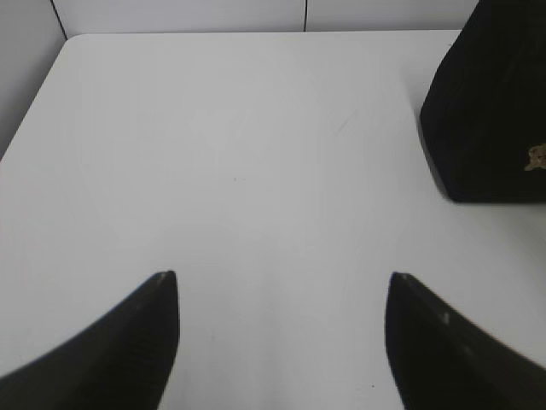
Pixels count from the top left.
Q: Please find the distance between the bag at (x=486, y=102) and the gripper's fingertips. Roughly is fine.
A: ~331 mm
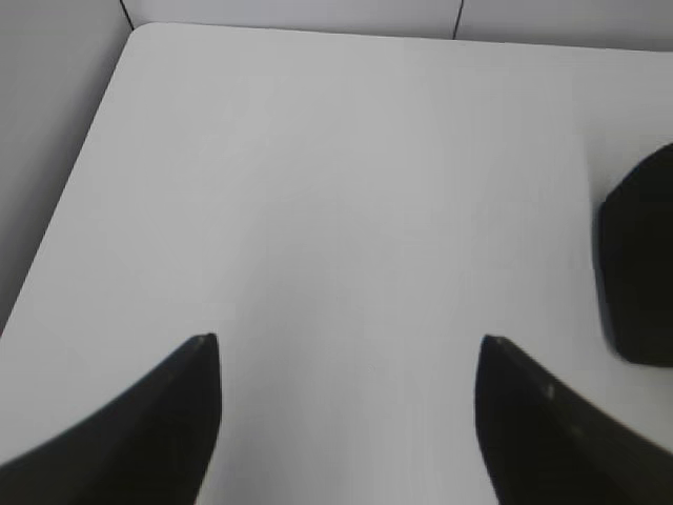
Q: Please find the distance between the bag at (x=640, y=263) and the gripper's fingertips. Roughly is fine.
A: ~331 mm
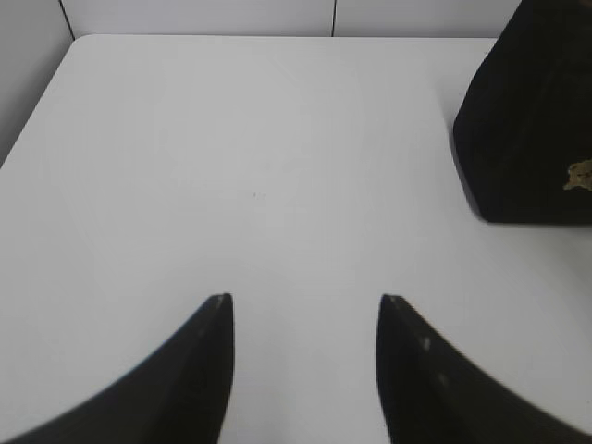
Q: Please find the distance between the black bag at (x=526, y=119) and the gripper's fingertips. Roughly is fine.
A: ~329 mm
